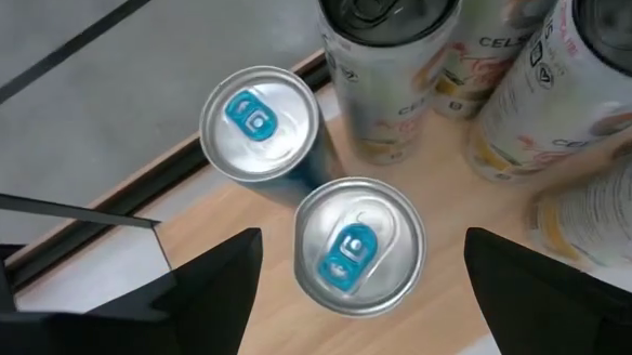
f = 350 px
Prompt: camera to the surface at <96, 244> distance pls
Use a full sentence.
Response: The surface at <96, 244> lies at roughly 34.5 cm from the camera.

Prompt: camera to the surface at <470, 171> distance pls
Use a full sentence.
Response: The surface at <470, 171> lies at roughly 25.3 cm from the camera.

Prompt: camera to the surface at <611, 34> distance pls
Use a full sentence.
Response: The surface at <611, 34> lies at roughly 11.0 cm from the camera.

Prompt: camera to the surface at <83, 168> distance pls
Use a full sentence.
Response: The surface at <83, 168> lies at roughly 133.4 cm from the camera.

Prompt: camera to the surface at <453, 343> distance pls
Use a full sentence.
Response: The surface at <453, 343> lies at roughly 23.2 cm from the camera.

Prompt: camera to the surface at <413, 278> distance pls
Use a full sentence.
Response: The surface at <413, 278> lies at roughly 12.6 cm from the camera.

